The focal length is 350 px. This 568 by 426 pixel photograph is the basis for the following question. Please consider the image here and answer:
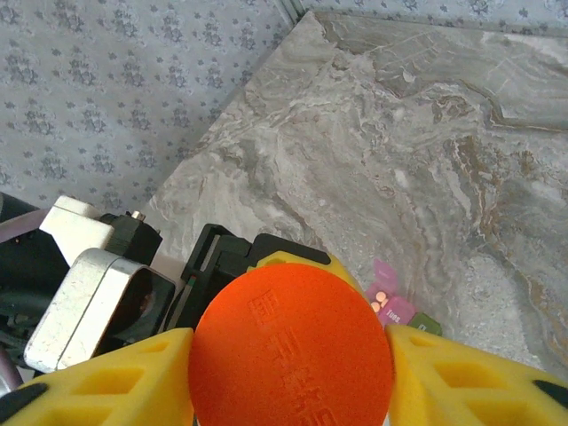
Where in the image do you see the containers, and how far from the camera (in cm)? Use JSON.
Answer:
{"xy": [401, 311], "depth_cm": 36.1}

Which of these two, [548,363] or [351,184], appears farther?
[351,184]

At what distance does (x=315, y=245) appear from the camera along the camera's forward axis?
0.476 m

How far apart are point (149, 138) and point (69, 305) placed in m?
0.690

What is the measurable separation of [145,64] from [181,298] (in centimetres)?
63.3

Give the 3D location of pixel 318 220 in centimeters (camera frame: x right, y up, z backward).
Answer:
(4.7, -1.0, -49.4)

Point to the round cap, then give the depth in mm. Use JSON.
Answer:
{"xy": [291, 351], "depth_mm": 83}

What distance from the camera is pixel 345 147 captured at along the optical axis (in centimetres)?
52.7

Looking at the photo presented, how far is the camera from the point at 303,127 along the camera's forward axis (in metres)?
0.594

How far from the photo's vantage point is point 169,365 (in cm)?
7.3

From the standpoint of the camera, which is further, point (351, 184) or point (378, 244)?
point (351, 184)

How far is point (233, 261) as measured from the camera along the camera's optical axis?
0.558 feet

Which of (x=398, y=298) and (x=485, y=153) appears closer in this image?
(x=398, y=298)

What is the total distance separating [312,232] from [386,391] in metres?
0.410

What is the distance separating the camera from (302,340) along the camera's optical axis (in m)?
0.083

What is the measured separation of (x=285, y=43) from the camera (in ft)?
2.429

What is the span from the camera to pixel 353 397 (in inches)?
3.13

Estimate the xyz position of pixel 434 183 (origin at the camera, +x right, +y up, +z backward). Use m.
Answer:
(0.186, 0.038, -0.430)

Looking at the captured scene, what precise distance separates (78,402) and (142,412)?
0.035 feet
